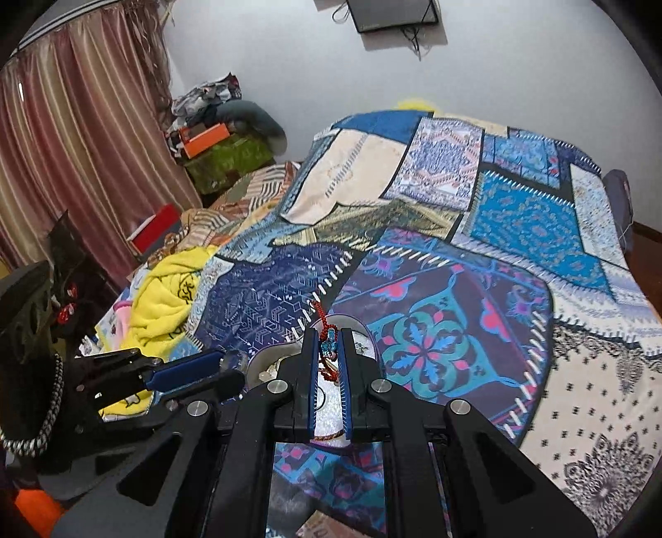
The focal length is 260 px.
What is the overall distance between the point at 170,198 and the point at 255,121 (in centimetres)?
80.5

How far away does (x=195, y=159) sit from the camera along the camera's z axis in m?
1.338

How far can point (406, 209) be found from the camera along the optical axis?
360mm

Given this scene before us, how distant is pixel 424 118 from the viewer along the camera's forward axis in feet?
1.764

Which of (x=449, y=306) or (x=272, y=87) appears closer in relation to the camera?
(x=449, y=306)

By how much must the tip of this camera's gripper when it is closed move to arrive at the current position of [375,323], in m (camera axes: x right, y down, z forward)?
(0.043, 0.004, 0.079)

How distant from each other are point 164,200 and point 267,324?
1744 millimetres

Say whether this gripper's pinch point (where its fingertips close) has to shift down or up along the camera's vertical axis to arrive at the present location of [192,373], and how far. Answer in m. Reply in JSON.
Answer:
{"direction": "down", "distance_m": 0.029}

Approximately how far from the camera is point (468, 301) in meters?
0.187

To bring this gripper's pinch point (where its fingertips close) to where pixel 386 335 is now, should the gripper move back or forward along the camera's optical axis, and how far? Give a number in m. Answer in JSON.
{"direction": "forward", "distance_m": 0.069}

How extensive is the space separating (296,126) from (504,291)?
1.628m

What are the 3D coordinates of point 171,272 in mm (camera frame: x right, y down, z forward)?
(-313, -2, 463)

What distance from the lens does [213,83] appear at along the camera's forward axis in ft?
3.814

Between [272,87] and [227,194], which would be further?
[272,87]

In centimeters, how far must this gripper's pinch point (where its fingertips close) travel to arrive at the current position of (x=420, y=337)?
9.5

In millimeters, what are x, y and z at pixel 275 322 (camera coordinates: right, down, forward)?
(-47, 48, 247)

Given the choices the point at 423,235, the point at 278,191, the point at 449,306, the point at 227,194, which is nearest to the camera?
the point at 449,306

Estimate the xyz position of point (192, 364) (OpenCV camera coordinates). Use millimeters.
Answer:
(-84, 58, 142)

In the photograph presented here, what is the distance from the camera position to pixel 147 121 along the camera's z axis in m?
1.253

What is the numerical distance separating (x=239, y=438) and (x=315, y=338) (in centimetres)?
6.0

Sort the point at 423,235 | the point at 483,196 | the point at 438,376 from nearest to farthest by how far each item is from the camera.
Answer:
1. the point at 438,376
2. the point at 423,235
3. the point at 483,196

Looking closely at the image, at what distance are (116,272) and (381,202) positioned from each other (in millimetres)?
1701

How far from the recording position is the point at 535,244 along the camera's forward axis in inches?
10.99

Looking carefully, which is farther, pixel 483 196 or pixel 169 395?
pixel 483 196

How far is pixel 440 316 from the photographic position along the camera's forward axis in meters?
0.187

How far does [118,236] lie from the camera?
1.280 metres
